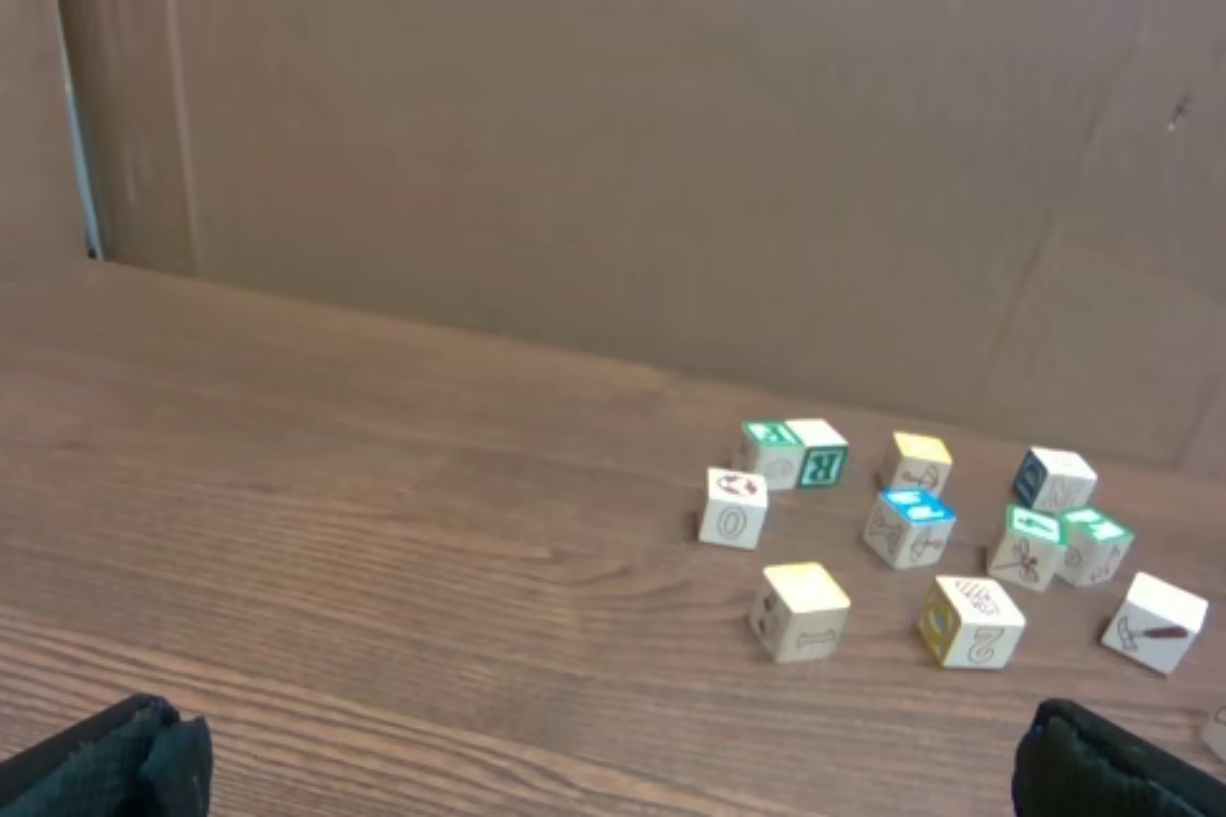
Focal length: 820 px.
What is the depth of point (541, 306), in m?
0.651
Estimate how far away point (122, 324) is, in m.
0.579
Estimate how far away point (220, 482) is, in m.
0.424
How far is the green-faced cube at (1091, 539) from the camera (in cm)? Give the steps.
Real span ~ 4.1 cm
Opposite edges: (1070, 583), (1104, 515)
Apparent span = sqrt((1104 - 1070)**2 + (583 - 515)**2) = 76 px
Depth = focal length * real span / apparent span = 820 * 4.1 / 76 = 44.2 cm
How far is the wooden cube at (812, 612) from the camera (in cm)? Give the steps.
Real span ~ 4.1 cm
Opposite edges: (750, 612), (846, 612)
Apparent span = 846 - 750 = 96 px
Depth = focal length * real span / apparent span = 820 * 4.1 / 96 = 35.0 cm
